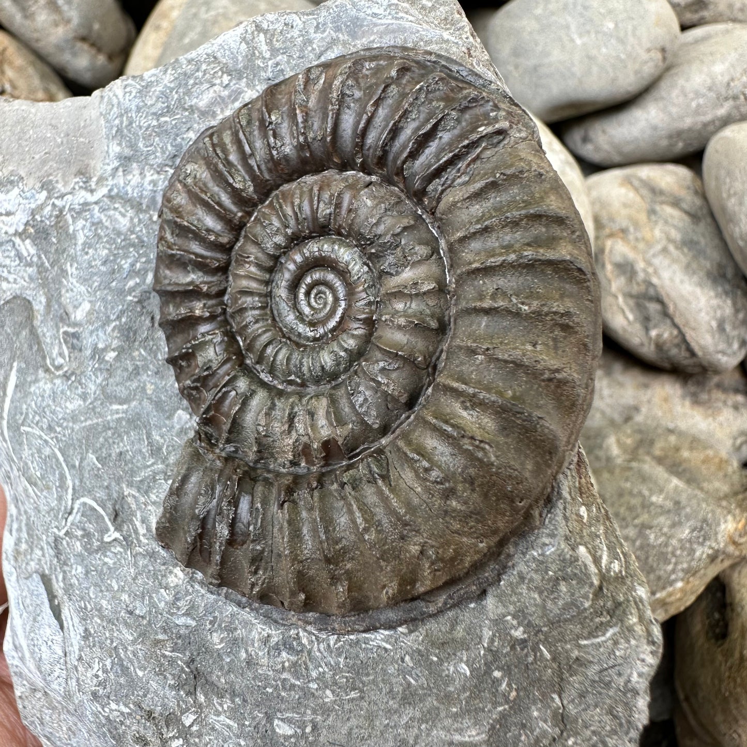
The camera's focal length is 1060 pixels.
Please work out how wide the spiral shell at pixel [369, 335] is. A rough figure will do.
Around 6 cm, I'd say.

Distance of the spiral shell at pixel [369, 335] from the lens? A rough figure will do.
Close to 15 cm.

